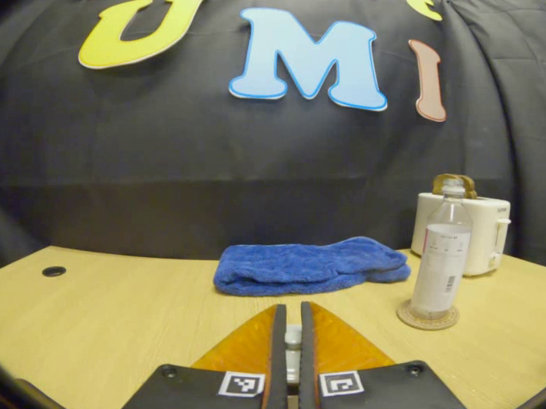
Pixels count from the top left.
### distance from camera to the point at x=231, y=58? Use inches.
Approx. 18.0 inches

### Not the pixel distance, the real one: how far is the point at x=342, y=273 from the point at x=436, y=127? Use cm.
Approx. 54.8 centimeters

